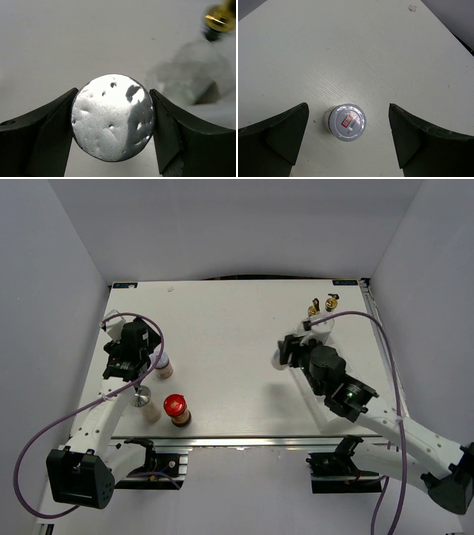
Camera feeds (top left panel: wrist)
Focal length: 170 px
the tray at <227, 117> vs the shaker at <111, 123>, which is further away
tray
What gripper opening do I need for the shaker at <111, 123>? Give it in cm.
5.4
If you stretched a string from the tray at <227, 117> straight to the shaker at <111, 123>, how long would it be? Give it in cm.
33.5
